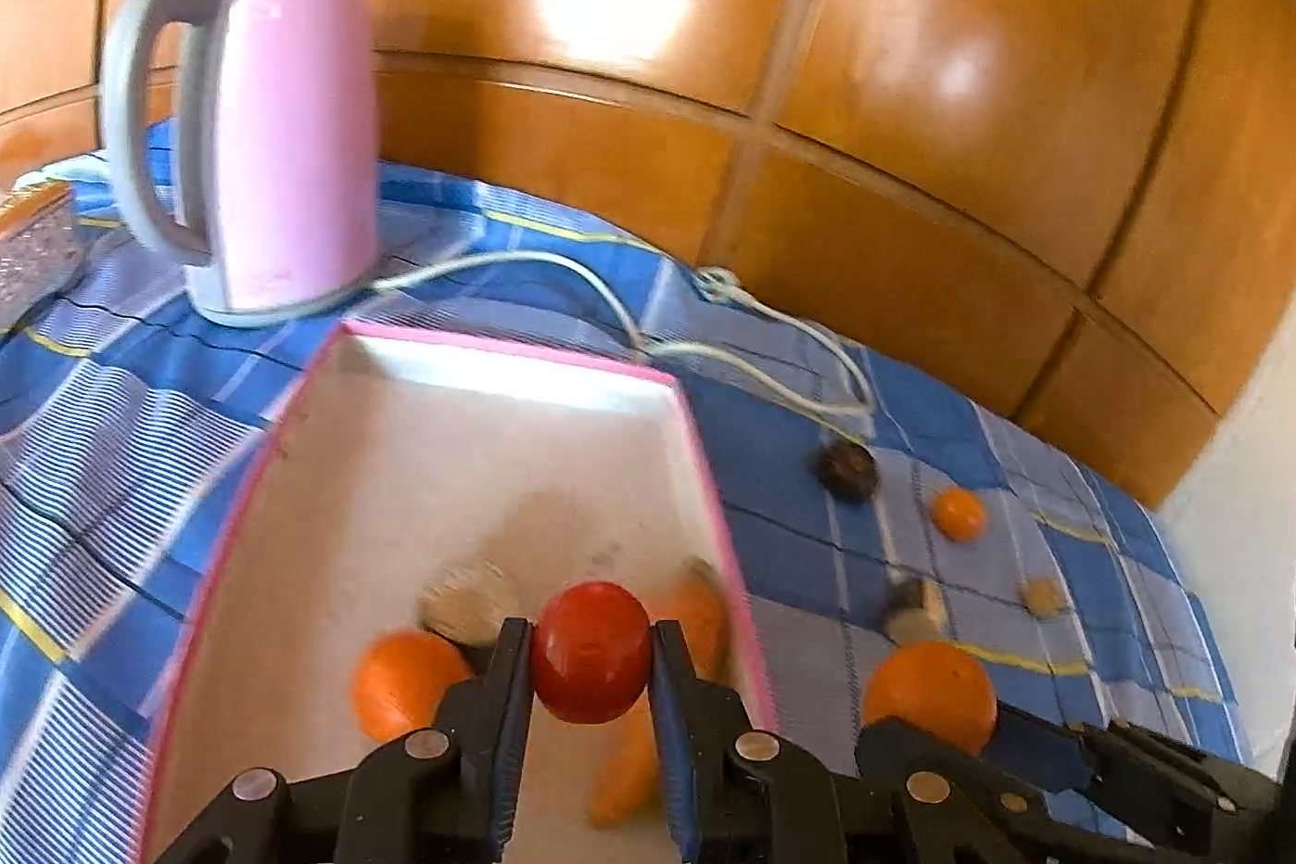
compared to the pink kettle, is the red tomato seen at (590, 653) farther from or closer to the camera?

closer

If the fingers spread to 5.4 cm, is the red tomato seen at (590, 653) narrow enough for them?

yes

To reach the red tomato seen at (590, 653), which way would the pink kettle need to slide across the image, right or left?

right

